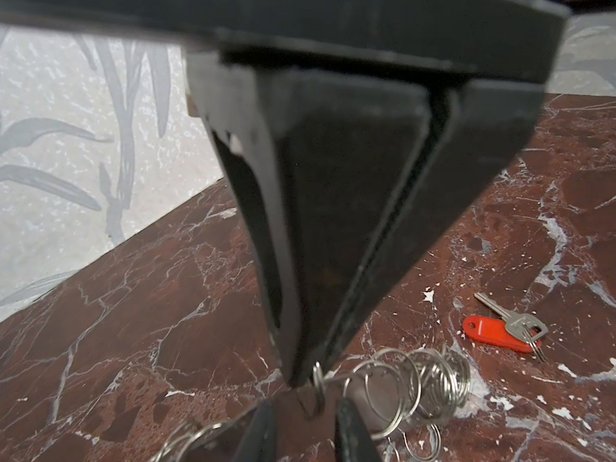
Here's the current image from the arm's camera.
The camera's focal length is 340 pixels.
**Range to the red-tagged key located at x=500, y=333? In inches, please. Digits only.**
9.8

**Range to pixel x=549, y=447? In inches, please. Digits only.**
7.7

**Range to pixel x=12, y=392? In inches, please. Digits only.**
13.0

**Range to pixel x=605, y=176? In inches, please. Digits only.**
13.5

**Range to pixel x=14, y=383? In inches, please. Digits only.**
13.3

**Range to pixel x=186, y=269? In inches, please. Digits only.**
15.9

